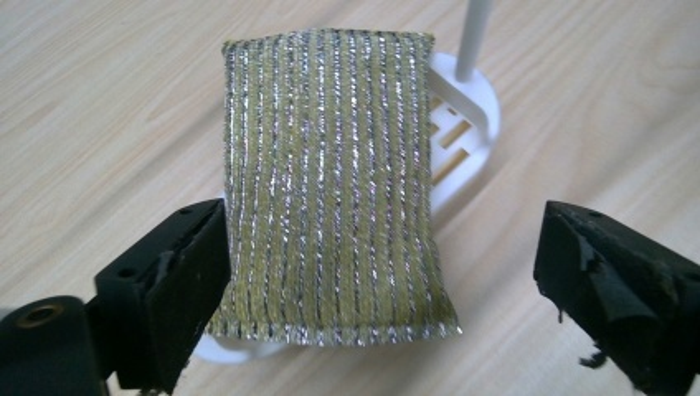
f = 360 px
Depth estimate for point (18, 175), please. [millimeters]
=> 205 millimeters
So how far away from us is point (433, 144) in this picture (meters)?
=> 0.163 meters
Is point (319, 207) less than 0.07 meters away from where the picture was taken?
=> nope
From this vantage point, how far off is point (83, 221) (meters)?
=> 0.191 meters
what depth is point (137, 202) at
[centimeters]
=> 19.0 centimeters
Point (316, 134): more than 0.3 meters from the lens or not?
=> nope
